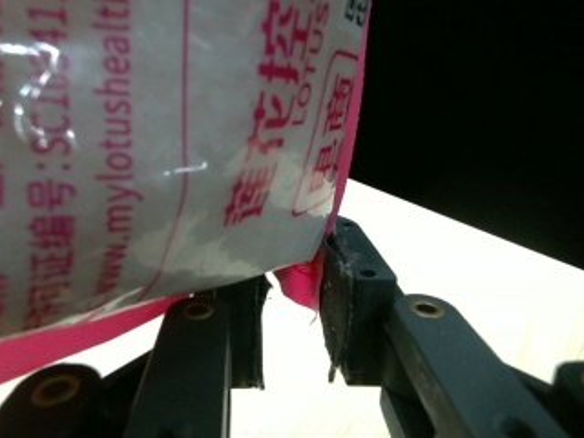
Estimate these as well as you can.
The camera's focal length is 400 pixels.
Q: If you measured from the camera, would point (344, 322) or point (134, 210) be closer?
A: The nearer one is point (134, 210).
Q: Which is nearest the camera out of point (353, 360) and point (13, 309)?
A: Point (13, 309) is in front.
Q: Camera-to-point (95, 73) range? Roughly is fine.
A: Approximately 2 in.
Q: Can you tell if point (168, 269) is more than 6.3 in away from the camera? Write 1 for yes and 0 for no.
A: 0
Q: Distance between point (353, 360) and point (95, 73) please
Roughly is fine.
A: I'd say 3 in.
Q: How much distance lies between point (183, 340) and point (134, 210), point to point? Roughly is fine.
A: Straight line: 1 in.
